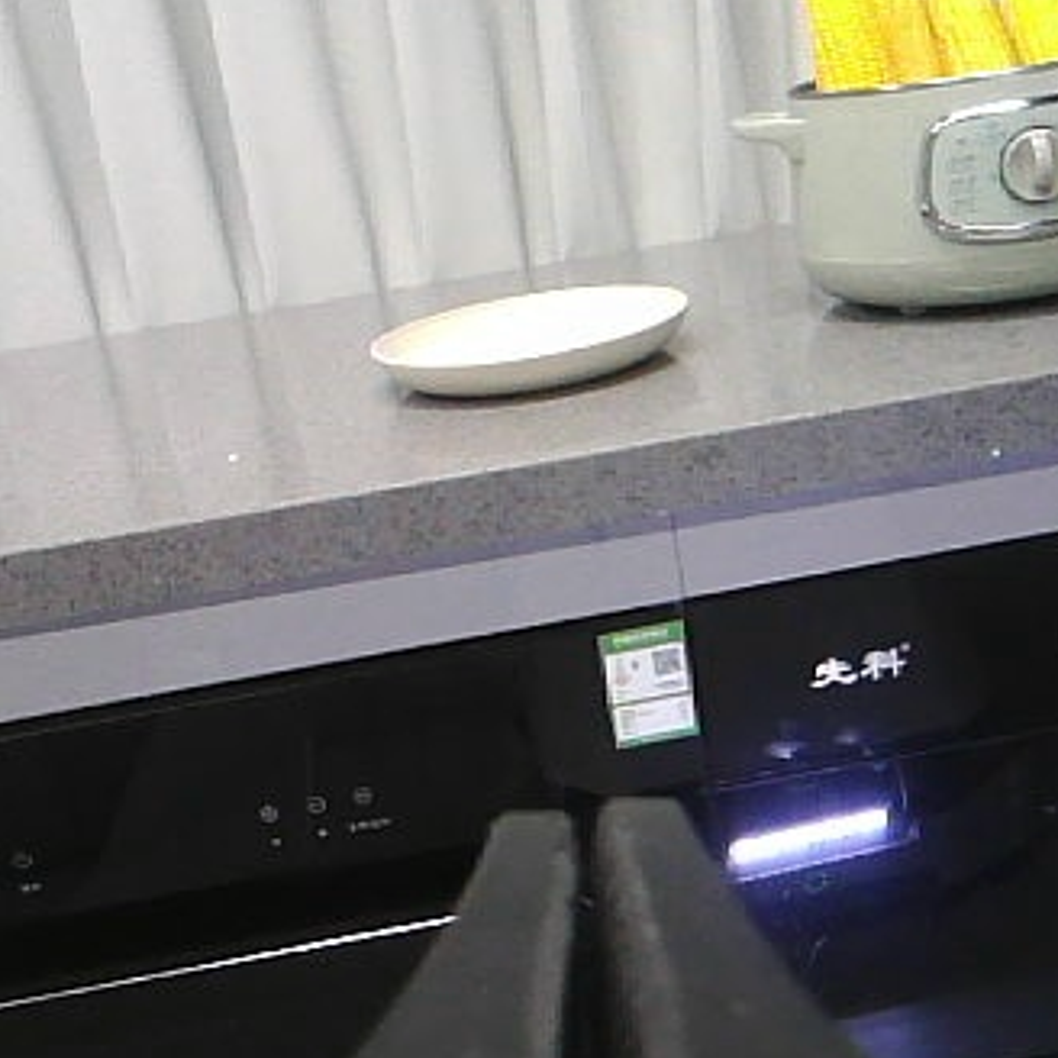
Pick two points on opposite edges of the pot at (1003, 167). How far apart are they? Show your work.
True span ~ 12.2 cm
Edge pixels: (988, 76), (1026, 295)
Apparent span = sqrt((1026 - 988)**2 + (295 - 76)**2) = 222 px
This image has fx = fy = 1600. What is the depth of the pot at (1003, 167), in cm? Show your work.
Distance from the camera = focal length * true span / apparent span = 1600 * 12.2 / 222 = 87.9 cm
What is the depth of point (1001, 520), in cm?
82.9
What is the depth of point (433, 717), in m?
0.83
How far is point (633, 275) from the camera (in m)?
1.28
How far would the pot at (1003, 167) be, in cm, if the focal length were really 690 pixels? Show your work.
Distance from the camera = focal length * true span / apparent span = 690 * 12.2 / 222 = 37.9 cm
